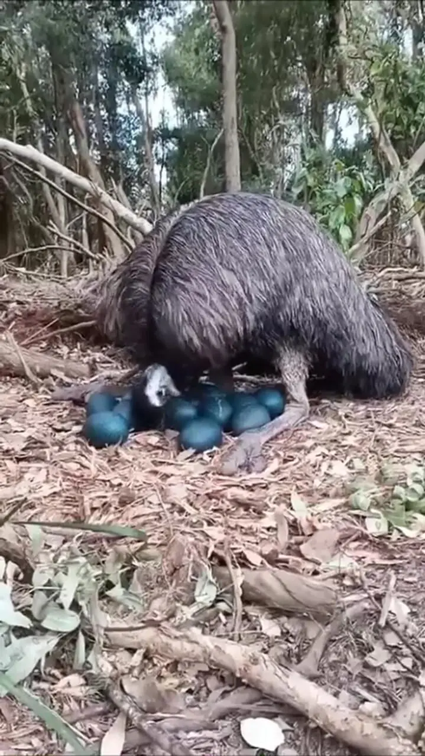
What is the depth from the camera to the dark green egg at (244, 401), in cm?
241.0
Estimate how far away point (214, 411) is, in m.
2.334
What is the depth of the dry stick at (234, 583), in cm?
146.3
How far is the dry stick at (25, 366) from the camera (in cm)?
276.2
